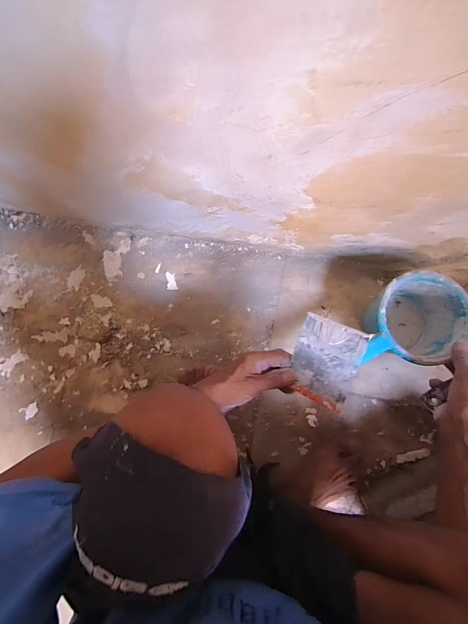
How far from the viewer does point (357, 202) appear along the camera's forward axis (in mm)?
392

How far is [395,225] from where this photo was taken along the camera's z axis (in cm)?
43.7

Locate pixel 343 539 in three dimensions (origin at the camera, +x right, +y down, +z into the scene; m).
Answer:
(0.115, 0.239, 0.315)

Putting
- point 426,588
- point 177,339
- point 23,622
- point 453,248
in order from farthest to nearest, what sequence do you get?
1. point 177,339
2. point 453,248
3. point 426,588
4. point 23,622

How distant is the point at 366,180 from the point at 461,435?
0.329 m

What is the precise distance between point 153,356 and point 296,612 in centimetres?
44.8

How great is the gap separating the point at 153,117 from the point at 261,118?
11.0cm

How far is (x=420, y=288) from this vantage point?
526mm

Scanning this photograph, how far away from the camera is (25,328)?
634 mm

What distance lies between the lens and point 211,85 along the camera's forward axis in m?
0.249

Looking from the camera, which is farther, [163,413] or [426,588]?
[426,588]

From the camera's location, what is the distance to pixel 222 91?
0.828 feet

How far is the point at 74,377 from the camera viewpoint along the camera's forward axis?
2.041 feet

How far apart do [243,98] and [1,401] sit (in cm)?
71.8

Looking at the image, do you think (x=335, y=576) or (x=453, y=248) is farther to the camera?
(x=453, y=248)

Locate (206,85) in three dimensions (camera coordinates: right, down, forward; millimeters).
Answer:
(-23, -189, 250)

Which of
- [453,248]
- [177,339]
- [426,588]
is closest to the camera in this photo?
[426,588]

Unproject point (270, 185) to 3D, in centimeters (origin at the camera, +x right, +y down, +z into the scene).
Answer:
(4.8, -16.4, 38.9)

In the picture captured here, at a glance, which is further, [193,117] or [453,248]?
[453,248]

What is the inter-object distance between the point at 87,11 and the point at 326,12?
15.9 centimetres

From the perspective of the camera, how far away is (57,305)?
635 mm

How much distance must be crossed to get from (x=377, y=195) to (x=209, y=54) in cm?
24.7

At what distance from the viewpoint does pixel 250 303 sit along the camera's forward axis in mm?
612
